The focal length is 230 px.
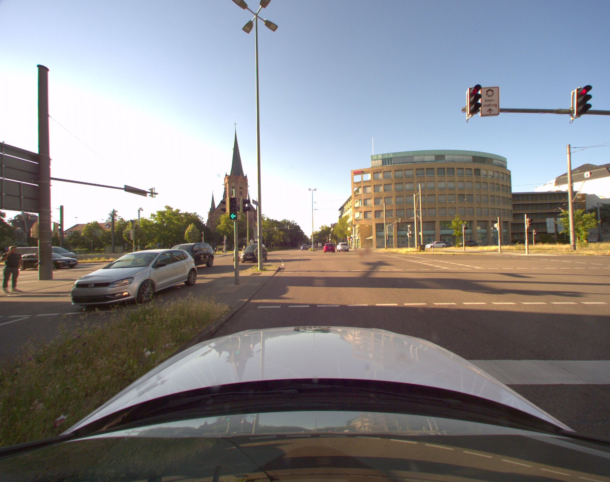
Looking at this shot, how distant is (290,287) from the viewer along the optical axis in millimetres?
7688

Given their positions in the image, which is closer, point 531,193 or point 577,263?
point 577,263

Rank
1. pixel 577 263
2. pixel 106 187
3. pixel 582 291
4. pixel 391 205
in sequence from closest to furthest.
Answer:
1. pixel 582 291
2. pixel 577 263
3. pixel 106 187
4. pixel 391 205

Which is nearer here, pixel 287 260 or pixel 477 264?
pixel 477 264

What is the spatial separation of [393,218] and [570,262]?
4891 centimetres

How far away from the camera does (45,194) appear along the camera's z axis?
12.4m

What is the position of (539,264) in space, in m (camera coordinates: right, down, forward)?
(13.12, 1.40, 13.00)

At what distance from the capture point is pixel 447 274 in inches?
387

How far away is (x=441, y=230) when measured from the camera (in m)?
60.7

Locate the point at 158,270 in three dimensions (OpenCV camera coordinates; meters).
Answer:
(-4.67, 0.93, 7.07)

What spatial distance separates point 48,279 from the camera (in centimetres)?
1240

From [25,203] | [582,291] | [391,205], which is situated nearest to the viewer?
[582,291]

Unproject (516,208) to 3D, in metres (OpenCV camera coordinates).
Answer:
(67.63, -10.05, 74.49)

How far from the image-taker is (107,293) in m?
5.98

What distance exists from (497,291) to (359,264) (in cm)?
802

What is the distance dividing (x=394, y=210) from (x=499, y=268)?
52.4 metres

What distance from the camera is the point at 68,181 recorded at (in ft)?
44.7

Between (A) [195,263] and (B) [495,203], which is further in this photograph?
(B) [495,203]

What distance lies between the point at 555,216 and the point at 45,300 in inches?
4398

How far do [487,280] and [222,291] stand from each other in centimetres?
923

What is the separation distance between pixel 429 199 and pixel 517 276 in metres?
57.6

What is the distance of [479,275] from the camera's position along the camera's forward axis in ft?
31.5

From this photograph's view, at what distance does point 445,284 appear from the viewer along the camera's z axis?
7.71 metres
